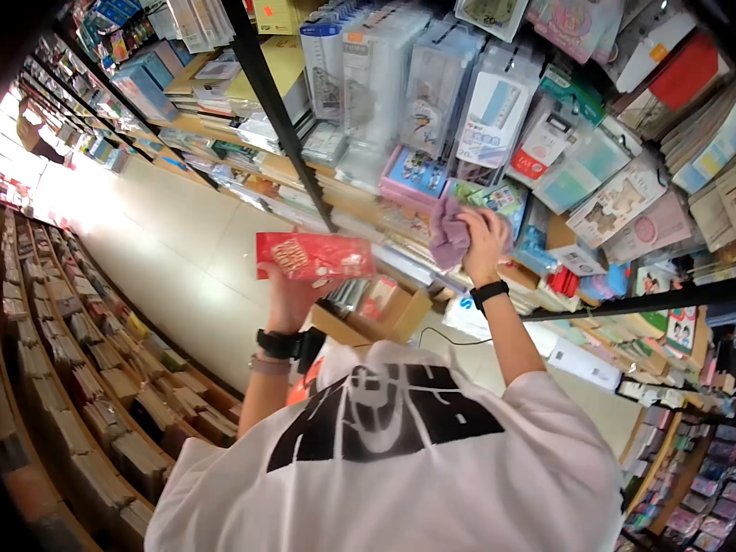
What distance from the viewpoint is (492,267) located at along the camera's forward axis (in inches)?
18.03

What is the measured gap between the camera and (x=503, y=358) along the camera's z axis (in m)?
0.41

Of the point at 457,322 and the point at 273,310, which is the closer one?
the point at 273,310

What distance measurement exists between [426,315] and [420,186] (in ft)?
2.83

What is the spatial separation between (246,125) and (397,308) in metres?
0.96

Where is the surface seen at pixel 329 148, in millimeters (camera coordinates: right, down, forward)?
(-95, -302, 621)

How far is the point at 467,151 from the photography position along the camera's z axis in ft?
1.31

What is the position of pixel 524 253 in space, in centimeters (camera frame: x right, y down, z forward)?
(34.5, -5.4, 56.1)

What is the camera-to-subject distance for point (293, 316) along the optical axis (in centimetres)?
40.0

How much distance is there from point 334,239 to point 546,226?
0.48 metres

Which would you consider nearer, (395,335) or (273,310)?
(273,310)

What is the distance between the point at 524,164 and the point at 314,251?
14.50 inches

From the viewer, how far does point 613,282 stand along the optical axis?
47.2cm

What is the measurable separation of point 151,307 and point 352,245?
1.84 metres

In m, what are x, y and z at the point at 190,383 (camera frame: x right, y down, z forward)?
(-0.897, 0.511, 1.137)

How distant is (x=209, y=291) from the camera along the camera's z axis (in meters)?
1.47

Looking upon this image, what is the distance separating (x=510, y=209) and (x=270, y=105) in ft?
1.83

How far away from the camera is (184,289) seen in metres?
1.49

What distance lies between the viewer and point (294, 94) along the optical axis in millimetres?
538

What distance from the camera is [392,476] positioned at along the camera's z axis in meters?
0.17
